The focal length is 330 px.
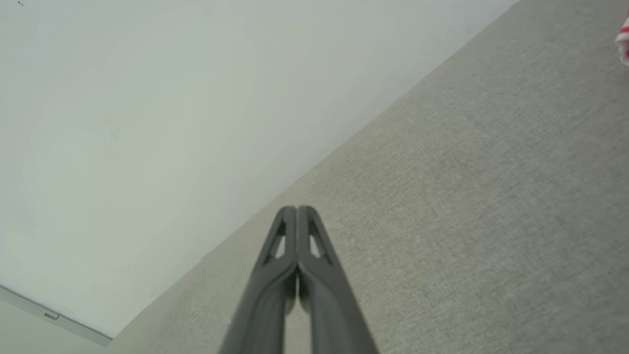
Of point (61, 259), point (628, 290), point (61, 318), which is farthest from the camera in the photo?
point (61, 318)

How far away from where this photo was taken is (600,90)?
0.222 metres

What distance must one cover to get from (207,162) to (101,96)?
225 mm

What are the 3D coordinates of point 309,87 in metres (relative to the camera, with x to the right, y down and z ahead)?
(-0.010, -0.162, 0.606)

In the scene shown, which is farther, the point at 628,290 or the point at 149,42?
the point at 149,42

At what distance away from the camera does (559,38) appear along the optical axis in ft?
0.936

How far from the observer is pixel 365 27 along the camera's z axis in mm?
566

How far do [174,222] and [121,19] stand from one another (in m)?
0.417

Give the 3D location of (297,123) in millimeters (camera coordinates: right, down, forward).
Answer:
(-34, -102, 638)

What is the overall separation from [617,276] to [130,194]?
76.2cm

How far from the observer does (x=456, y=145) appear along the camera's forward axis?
280mm

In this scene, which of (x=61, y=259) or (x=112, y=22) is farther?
(x=61, y=259)

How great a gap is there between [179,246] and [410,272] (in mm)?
678

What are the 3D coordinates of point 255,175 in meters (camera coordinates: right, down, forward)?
(-0.124, -0.003, 0.685)

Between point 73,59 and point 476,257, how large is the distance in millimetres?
677

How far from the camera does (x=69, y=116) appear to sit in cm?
59.7

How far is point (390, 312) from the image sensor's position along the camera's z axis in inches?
8.41

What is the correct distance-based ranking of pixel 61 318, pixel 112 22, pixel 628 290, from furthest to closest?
pixel 61 318 > pixel 112 22 > pixel 628 290

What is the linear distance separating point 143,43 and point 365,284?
1.780ft

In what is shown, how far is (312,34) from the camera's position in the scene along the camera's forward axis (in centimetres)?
56.5

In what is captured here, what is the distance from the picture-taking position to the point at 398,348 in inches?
7.62

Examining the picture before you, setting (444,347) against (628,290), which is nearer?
(628,290)

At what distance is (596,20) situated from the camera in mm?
270
